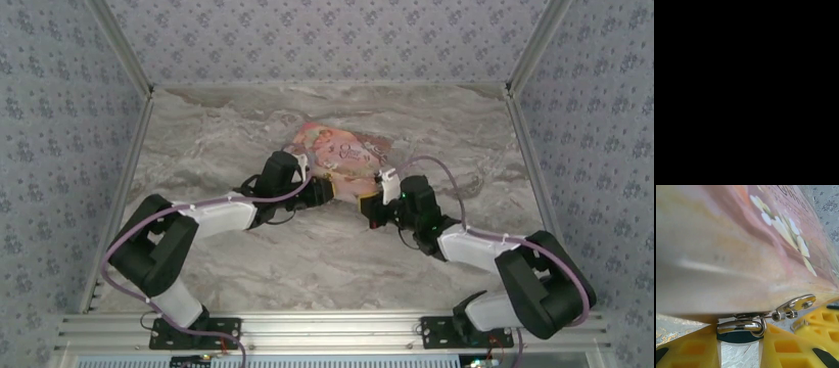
<question>What distance is the silver shackle seen at (741, 327) from the camera at?
[1] 10 inches
[2] 3 inches
[3] 5 inches</question>
<answer>2</answer>
<question>Which is at less depth: the pink box seen at (709, 253) or point (785, 286)?
[1] the pink box seen at (709, 253)
[2] point (785, 286)</question>
<answer>1</answer>
<question>Camera-to-point (838, 323) range?
[1] 3 inches
[2] 1 inch
[3] 6 inches</question>
<answer>3</answer>
